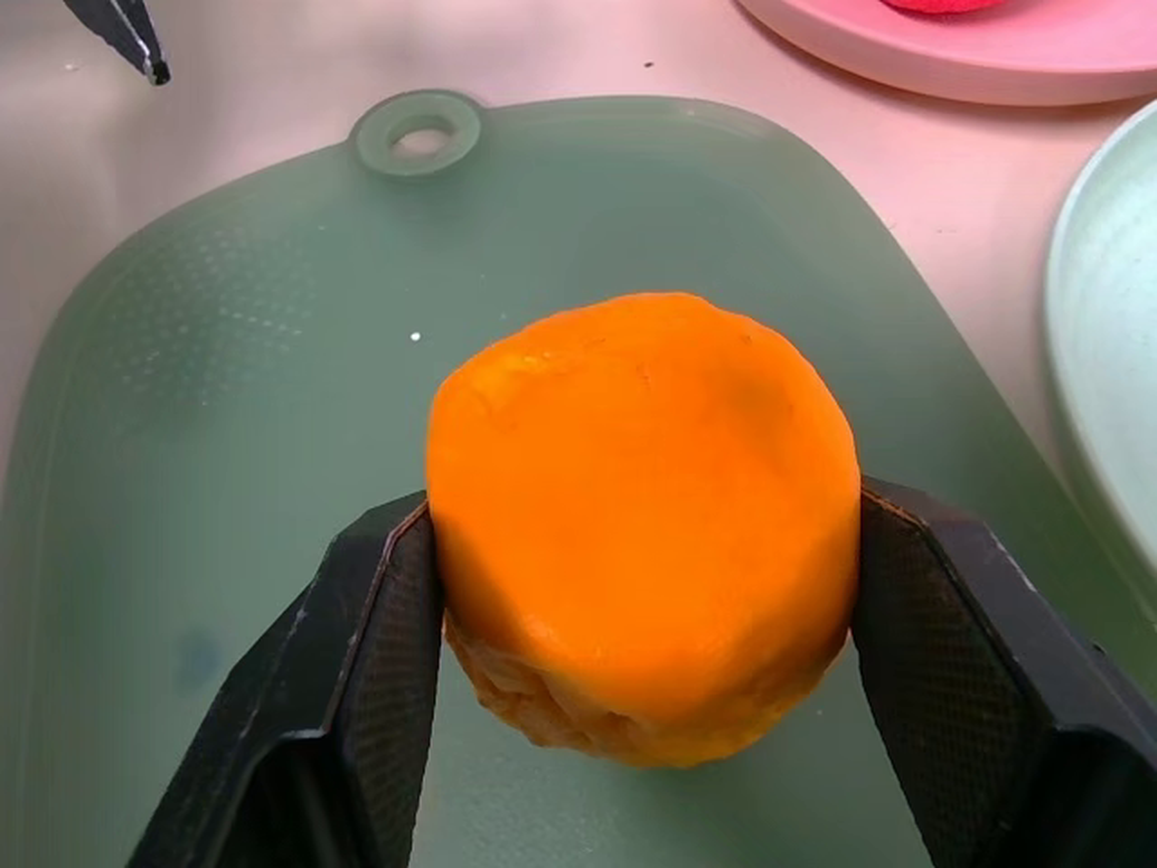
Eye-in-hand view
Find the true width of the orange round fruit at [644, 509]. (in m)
0.050 m
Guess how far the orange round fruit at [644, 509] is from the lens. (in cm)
8.0 cm
